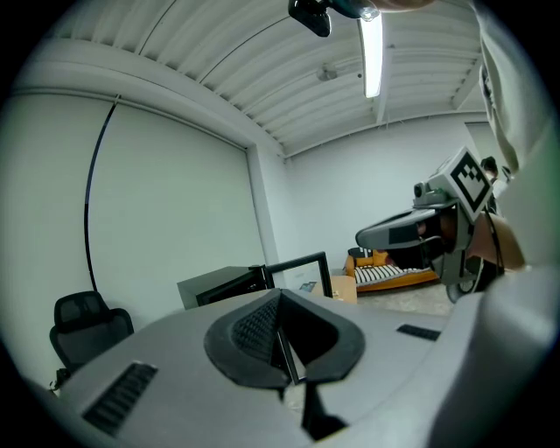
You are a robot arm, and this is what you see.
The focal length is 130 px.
**Question:** i need the depth for the fridge at <220, 284>
Use metres.
**Answer:** About 0.5 m

**Question:** What's the camera's distance to pixel <381, 280>, in metres?
**Answer:** About 1.5 m

**Question:** Along the viewing direction, how far away is pixel <376, 151>, in metres?
**Answer:** About 2.0 m

